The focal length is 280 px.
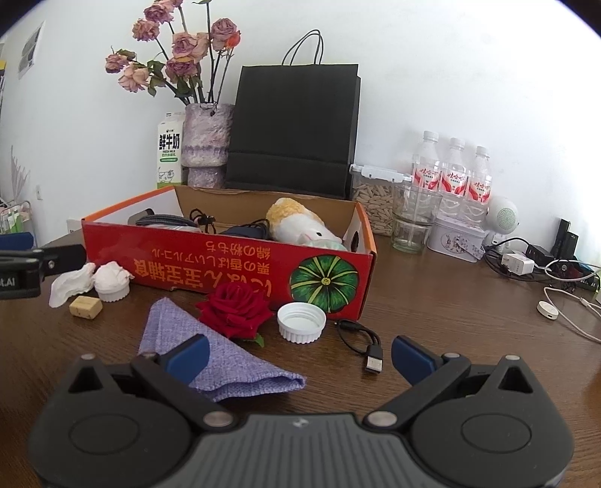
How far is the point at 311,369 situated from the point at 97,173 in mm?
1093

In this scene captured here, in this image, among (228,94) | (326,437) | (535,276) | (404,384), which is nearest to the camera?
(326,437)

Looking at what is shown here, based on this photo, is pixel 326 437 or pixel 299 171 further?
pixel 299 171

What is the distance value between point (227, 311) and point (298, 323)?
0.196 ft

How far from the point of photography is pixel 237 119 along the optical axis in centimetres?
51.0

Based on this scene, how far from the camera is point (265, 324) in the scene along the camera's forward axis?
0.242m

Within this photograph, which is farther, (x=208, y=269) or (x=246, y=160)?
(x=246, y=160)

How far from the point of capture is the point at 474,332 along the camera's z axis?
0.840 feet

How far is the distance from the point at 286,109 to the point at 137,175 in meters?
0.582

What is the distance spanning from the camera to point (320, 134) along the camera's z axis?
479mm

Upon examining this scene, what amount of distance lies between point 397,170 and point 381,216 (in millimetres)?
147

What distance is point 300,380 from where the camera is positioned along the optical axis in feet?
0.527

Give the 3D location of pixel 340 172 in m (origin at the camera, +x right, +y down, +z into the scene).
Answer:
(0.072, -0.184, 0.493)

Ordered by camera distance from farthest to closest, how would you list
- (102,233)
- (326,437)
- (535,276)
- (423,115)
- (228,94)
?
1. (228,94)
2. (423,115)
3. (535,276)
4. (102,233)
5. (326,437)

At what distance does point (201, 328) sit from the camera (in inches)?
7.70

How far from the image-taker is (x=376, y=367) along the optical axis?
0.639ft

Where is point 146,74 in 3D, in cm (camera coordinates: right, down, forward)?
(-33.9, -43.3, 42.6)

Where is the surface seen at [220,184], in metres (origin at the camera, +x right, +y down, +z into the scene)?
(-0.188, -0.203, 0.609)

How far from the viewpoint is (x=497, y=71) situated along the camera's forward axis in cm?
39.1

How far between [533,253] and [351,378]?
595 mm

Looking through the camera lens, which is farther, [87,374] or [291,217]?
[291,217]

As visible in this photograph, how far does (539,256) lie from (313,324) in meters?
0.593
